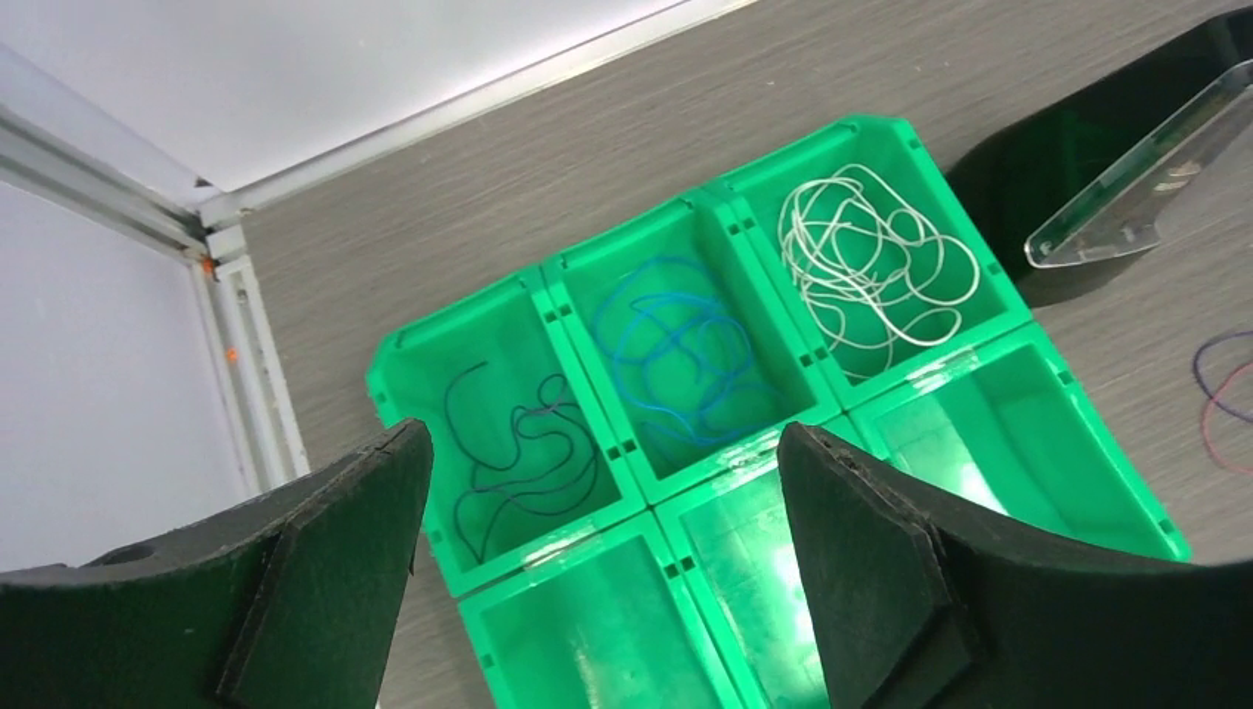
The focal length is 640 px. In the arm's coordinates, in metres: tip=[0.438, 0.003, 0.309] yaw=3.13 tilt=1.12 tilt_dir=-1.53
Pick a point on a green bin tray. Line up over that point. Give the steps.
Green bin tray: at (989, 427)
Where the gripper would land: (658, 481)
Error right in the image: about 0.215 m
Error up in the image: about 0.037 m
Image right, in the arm's axes = (cos(yaw), sin(yaw)) = (cos(3.13), sin(3.13)) = (-1.000, 0.012)
Image up, in the arm's axes = (-sin(yaw), cos(yaw)) = (-0.012, -1.000)
Move = error right * image right + error up * image up = 0.215 * (-1.000, 0.012) + 0.037 * (-0.012, -1.000) = (-0.215, -0.034) m
Goal = tip + move = (0.438, 0.003) + (-0.215, -0.034) = (0.223, -0.031) m
Length of the move = sqrt((-0.215)^2 + (-0.034)^2) = 0.218 m
Lined up to begin with (within 0.02 m)? 0.218 >= 0.02, so no
